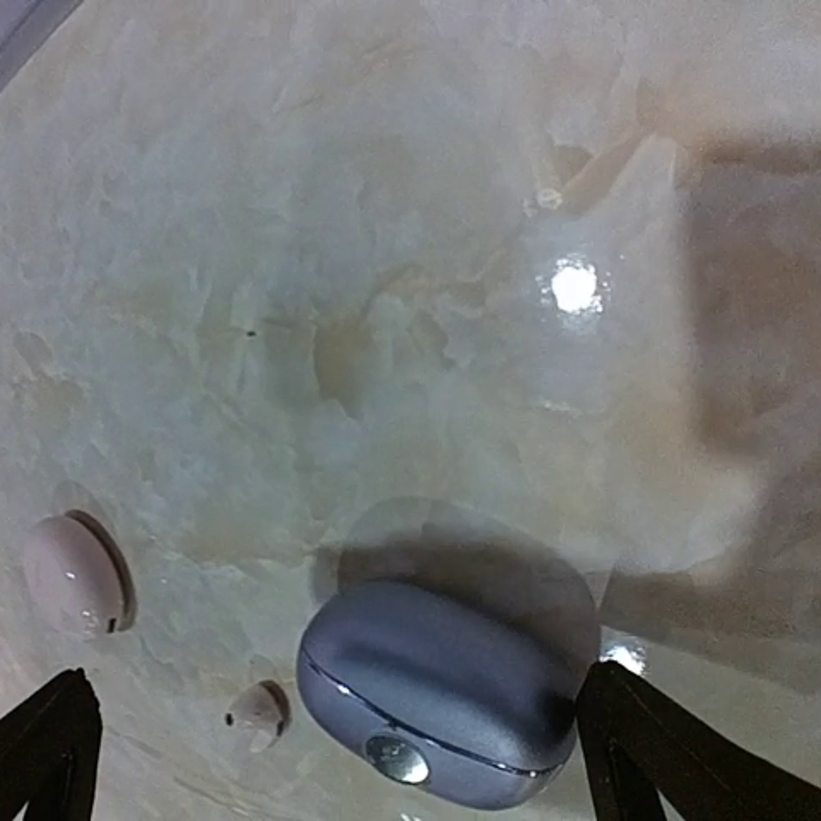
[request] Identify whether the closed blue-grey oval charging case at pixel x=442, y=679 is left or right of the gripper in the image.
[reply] Right
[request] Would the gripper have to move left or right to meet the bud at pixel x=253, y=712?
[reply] Left
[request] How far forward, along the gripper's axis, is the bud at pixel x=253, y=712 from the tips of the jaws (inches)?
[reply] 1.7 inches
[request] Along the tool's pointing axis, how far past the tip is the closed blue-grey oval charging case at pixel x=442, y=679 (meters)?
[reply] 0.006 meters
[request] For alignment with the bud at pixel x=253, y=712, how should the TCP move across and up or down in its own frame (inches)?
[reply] 1.0 inches left, then 2.5 inches down
